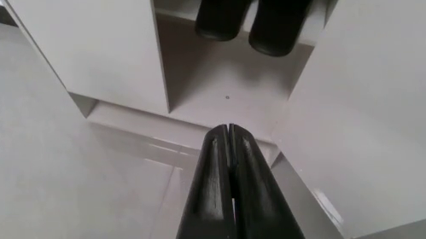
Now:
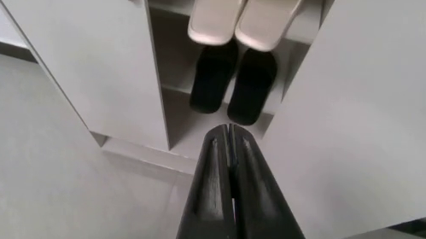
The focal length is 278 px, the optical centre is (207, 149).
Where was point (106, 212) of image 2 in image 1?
[90, 196]
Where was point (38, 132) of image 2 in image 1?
[13, 105]
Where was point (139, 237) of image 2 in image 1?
[131, 228]
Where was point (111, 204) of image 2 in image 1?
[97, 187]
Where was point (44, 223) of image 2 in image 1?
[13, 210]
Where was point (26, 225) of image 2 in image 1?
out of view
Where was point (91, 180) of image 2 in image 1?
[74, 159]
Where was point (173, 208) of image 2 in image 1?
[175, 192]
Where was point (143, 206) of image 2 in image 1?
[137, 189]
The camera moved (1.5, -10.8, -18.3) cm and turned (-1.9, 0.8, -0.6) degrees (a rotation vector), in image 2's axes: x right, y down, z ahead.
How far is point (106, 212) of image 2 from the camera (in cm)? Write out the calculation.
In image 1: (90, 196)
Lens distortion: small
Corrected for the turn = (90, 196) rotated by (1.9, -0.8, 0.6) degrees = (86, 186)
Shift in y = 186 - 212 = -26 px
Pixels from centre = 186 - 149 = 37 px
Depth = (focal length · move down - pixels from centre · move ahead) / shift = (278 · (-10.8) - 37 · (-18.3)) / (-26) = (-3002.4 - (-677.1)) / (-26) = -2325.3 / (-26) = 89.4 cm
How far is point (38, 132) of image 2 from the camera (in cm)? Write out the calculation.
In image 1: (13, 105)
Lens distortion: small
Corrected for the turn = (13, 105) rotated by (1.9, -0.8, 0.6) degrees = (7, 93)
Shift in y = 93 - 132 = -39 px
Pixels from centre = 93 - 149 = -56 px
Depth = (focal length · move down - pixels from centre · move ahead) / shift = (278 · (-10.8) - (-56) · (-18.3)) / (-39) = (-3002.4 - 1024.8) / (-39) = -4027.2 / (-39) = 103.3 cm
